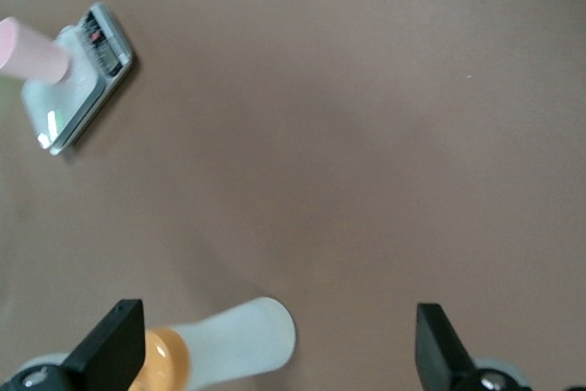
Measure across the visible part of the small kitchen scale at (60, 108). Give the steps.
Physical size ~ 20.8 cm
Opposite edges: (33, 131), (117, 22)
Size in pixels = sqrt((117 - 33)**2 + (131 - 22)**2) = 138 px
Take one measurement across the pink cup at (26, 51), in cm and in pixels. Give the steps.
Physical size ~ 7.0 cm
Opposite edges: (22, 78), (30, 27)
Size in pixels = sqrt((30 - 22)**2 + (78 - 27)**2) = 52 px
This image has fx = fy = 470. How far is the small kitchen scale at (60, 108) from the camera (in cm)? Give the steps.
Distance from the camera = focal length * physical size / size in pixels = 470 * 20.8 / 138 = 70.8 cm
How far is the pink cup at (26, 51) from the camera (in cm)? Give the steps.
Distance from the camera = focal length * physical size / size in pixels = 470 * 7.0 / 52 = 63.3 cm
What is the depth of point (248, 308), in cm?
44.6
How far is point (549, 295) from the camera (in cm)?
35.7
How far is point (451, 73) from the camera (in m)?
0.427
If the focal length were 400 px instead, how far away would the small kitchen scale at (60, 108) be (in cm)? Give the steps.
Distance from the camera = focal length * physical size / size in pixels = 400 * 20.8 / 138 = 60.3 cm
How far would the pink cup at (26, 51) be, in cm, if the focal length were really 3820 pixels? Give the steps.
Distance from the camera = focal length * physical size / size in pixels = 3820 * 7.0 / 52 = 514.2 cm
